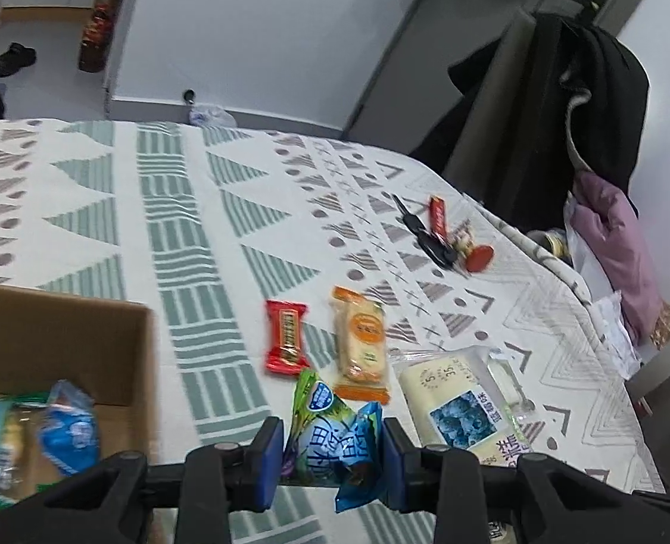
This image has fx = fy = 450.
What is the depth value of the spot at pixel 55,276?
30.9 centimetres

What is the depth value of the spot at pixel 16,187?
35.6 centimetres

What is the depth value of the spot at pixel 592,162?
75.7 centimetres

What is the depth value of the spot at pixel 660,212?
78.9 centimetres

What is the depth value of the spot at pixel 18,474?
17.3 centimetres

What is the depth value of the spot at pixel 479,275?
56.3 centimetres

